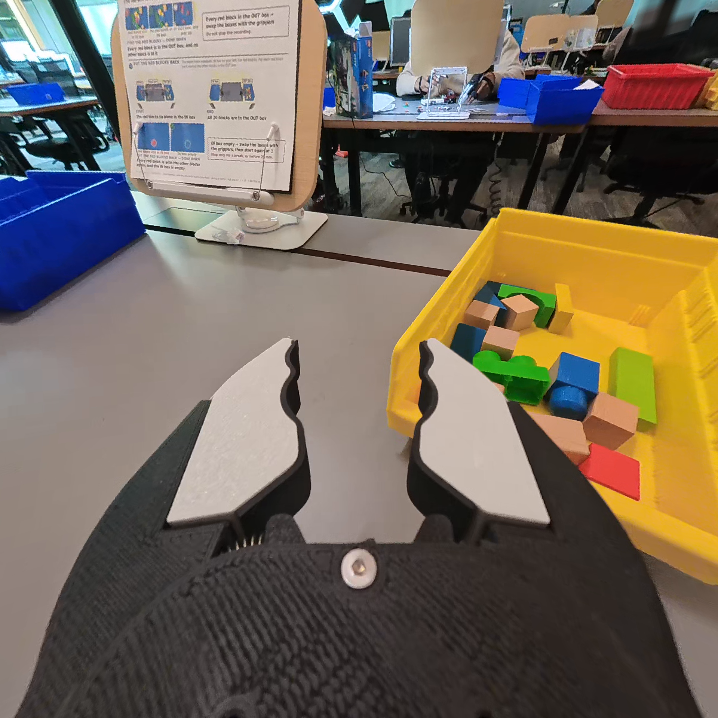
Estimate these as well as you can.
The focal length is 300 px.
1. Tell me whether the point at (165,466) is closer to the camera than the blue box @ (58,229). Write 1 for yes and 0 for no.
1
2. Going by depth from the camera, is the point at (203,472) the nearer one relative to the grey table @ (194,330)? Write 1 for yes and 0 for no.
1
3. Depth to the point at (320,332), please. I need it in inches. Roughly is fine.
15 inches
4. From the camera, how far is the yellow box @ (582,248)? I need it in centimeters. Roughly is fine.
34 centimeters
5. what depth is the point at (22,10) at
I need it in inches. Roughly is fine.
165 inches
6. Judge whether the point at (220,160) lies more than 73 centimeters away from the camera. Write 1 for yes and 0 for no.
0
